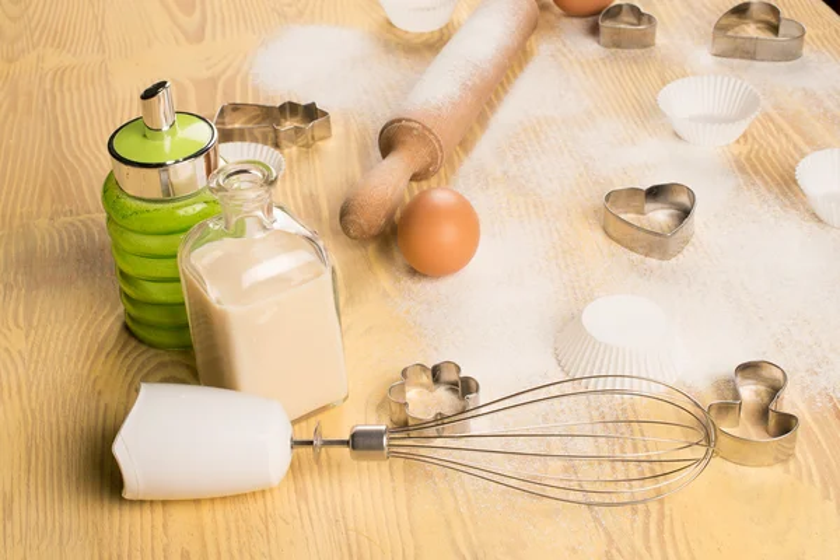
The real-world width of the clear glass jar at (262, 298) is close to 7.2 centimetres.
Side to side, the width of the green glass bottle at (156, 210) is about 5.8 centimetres.
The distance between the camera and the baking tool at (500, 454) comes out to 83.6 centimetres.
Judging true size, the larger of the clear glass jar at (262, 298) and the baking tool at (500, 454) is the baking tool.
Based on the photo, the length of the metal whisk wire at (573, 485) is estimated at 16.0 centimetres.
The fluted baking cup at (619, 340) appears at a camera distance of 87.4 centimetres.
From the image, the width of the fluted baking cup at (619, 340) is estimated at 6.3 centimetres.
